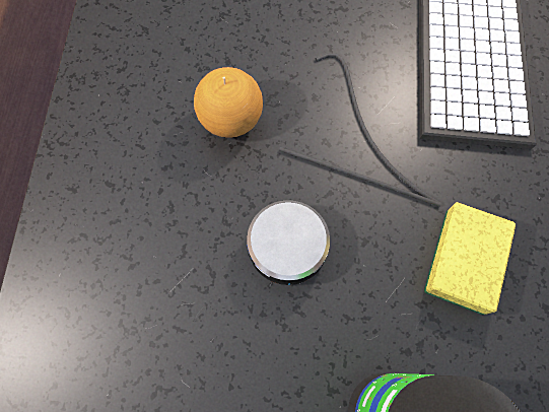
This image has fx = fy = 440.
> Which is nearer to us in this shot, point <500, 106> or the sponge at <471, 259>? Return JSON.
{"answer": "sponge at <471, 259>"}
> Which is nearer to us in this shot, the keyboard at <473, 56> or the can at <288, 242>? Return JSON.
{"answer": "can"}
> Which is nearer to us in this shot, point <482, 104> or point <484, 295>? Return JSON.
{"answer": "point <484, 295>"}
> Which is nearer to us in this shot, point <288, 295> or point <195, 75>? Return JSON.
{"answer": "point <288, 295>"}
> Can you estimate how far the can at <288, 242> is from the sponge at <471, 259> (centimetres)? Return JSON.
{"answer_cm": 18.5}
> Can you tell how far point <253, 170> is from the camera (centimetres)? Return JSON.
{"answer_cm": 50.7}
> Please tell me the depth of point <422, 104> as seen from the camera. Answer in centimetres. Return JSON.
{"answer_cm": 52.4}
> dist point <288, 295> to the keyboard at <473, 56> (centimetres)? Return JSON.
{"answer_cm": 37.3}
